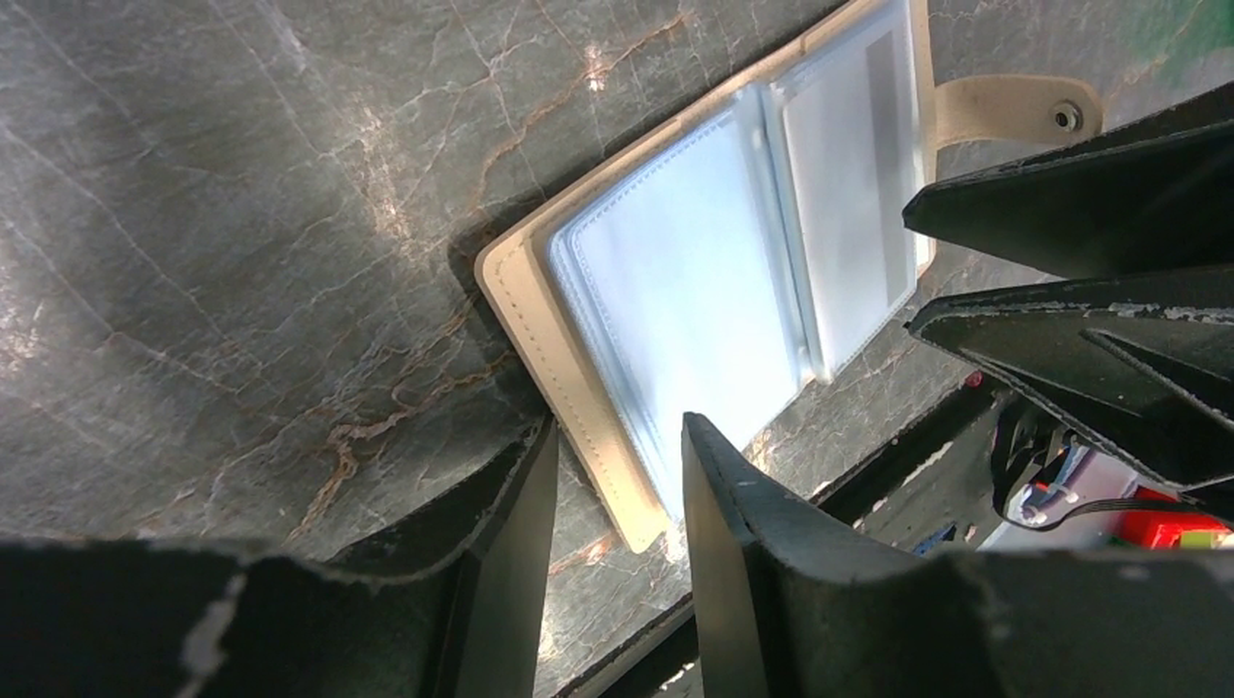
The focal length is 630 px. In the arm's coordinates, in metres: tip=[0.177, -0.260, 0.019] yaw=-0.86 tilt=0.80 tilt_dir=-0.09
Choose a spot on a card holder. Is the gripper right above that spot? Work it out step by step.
Card holder: pixel (649, 335)
Spot straight below the gripper: (607, 422)
Offset right in the picture ~ 0.011 m
Offset up in the picture ~ 0.021 m
Picture right, in the arm's axes = (cos(yaw), sin(yaw)) = (cos(-0.86), sin(-0.86)) = (0.652, -0.758)
Picture up, in the arm's axes = (-sin(yaw), cos(yaw)) = (0.758, 0.652)
Move = offset right * picture right + offset up * picture up = 0.011 * (0.652, -0.758) + 0.021 * (0.758, 0.652) = (0.023, 0.005) m
Goal = tip + move = (0.177, -0.260) + (0.023, 0.005) = (0.200, -0.255) m
Distance to move = sqrt(0.023**2 + 0.005**2) = 0.024 m
Lined up (within 0.02 m)? 0.024 >= 0.02, so no
